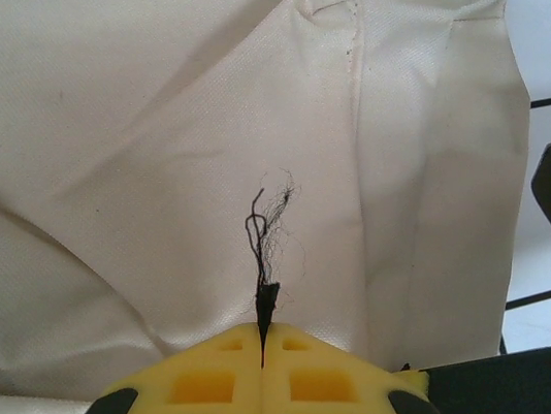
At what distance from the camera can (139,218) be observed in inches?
7.24

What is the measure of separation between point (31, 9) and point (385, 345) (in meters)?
0.228

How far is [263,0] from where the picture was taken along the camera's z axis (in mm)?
196

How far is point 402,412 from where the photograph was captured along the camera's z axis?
60mm

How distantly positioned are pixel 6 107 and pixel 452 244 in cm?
21.9

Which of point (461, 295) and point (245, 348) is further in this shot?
point (461, 295)

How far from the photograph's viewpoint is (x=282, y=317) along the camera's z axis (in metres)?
0.180

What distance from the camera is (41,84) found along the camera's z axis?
18.0 cm

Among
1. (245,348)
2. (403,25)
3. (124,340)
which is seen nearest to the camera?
(245,348)

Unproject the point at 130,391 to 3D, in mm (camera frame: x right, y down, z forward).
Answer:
(-23, 29, 64)

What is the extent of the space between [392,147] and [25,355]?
0.619 ft

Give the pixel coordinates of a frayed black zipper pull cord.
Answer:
[264, 297]

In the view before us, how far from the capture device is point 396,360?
0.193m

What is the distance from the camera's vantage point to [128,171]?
18.4cm

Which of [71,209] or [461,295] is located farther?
[461,295]

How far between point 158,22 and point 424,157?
0.472 feet

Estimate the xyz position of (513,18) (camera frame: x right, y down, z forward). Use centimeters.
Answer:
(13.5, -10.7, 23.2)

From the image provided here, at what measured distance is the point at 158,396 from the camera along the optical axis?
0.063 metres
